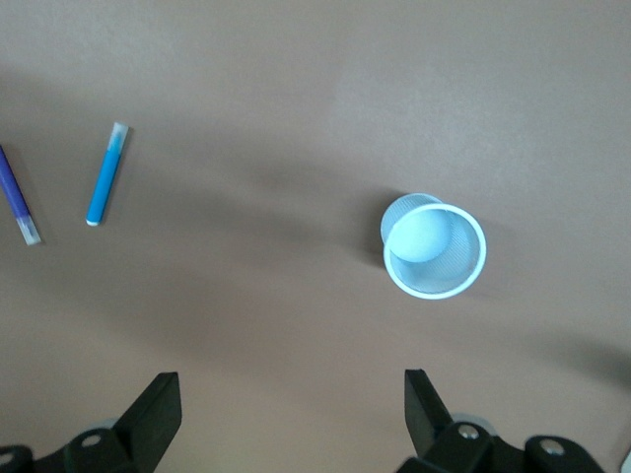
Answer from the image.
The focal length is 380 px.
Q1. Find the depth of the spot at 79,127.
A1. About 45.3 cm from the camera.

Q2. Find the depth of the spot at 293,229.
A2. About 45.2 cm from the camera.

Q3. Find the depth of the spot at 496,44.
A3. About 38.1 cm from the camera.

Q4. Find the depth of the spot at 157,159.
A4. About 45.1 cm from the camera.

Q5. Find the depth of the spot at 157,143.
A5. About 44.6 cm from the camera.

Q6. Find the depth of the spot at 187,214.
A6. About 46.3 cm from the camera.

